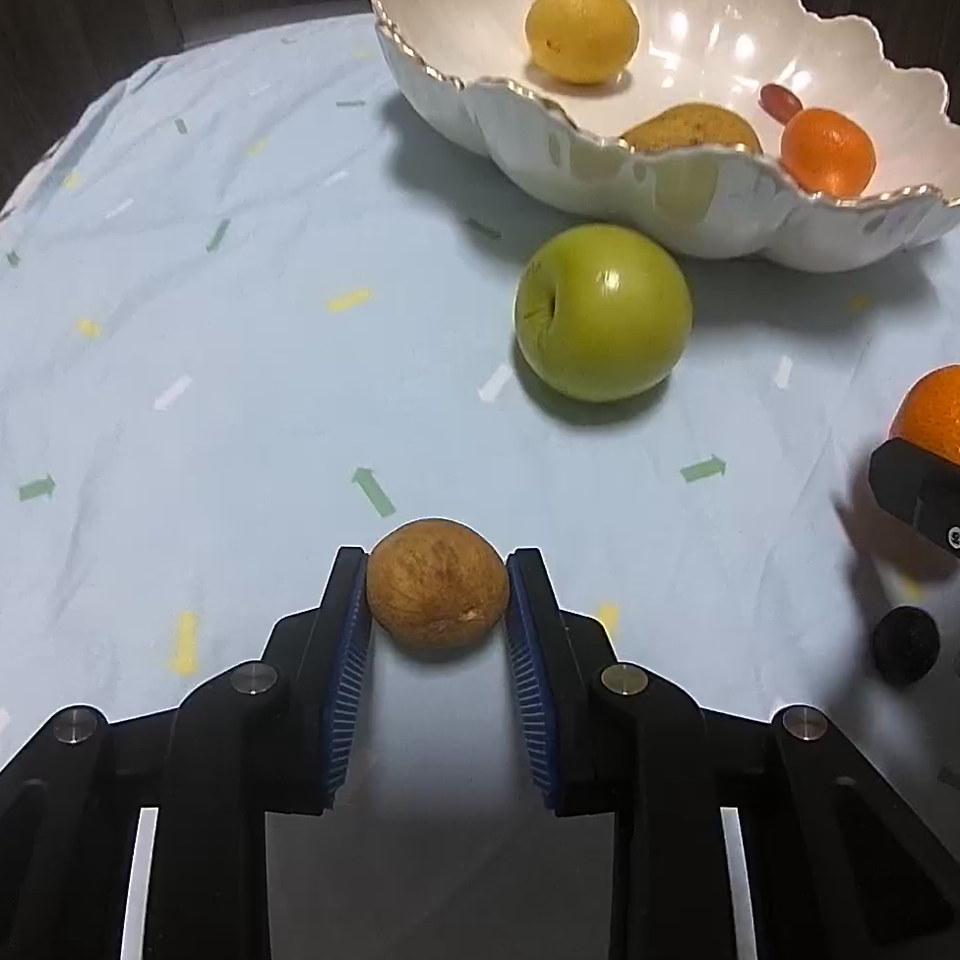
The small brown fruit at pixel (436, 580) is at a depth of 10.1 cm.
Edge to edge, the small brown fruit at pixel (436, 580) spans 2.5 cm.
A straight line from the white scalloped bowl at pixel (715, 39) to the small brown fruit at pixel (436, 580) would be 35.0 cm long.
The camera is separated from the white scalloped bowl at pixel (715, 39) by 28.2 cm.
